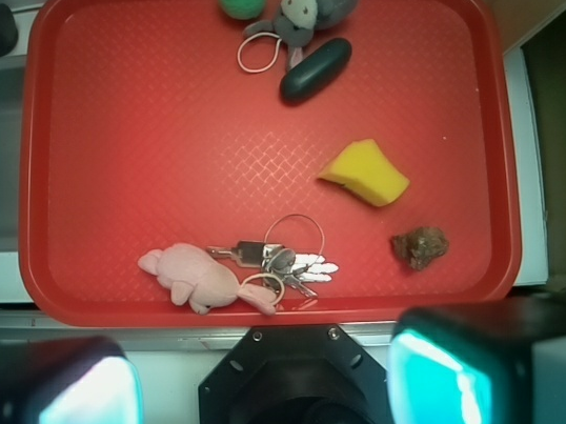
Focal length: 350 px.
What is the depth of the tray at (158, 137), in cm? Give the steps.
Actual size ≈ 42.4 cm
Edges: (21, 153), (512, 153)
Apparent size = 512 − 21 = 491 px
Distance = focal length × actual size / apparent size = 350 × 42.4 / 491 = 30.2 cm
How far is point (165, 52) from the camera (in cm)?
30.4
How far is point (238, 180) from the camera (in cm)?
29.9
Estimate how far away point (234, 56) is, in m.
0.305
